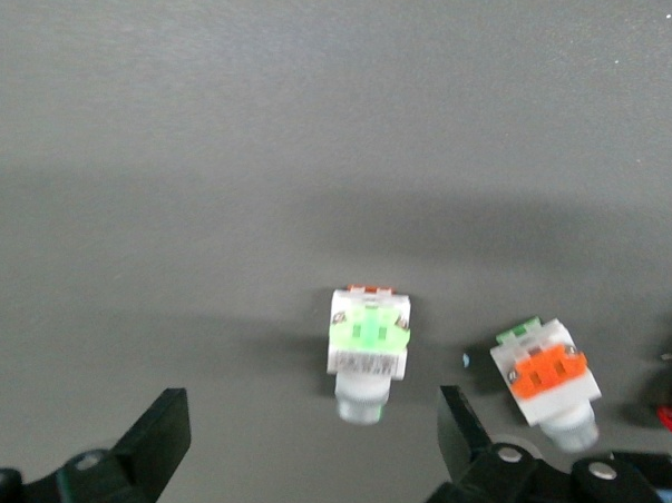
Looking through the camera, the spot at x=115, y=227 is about 0.219 m away.
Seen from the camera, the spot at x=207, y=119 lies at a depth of 0.201 m.
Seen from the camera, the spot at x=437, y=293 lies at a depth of 0.220 m.
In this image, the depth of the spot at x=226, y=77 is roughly 0.195 m.
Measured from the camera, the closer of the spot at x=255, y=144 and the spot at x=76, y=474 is the spot at x=76, y=474.
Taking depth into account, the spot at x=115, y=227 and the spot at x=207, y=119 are 0.074 m apart.
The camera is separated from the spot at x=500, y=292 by 0.217 m.
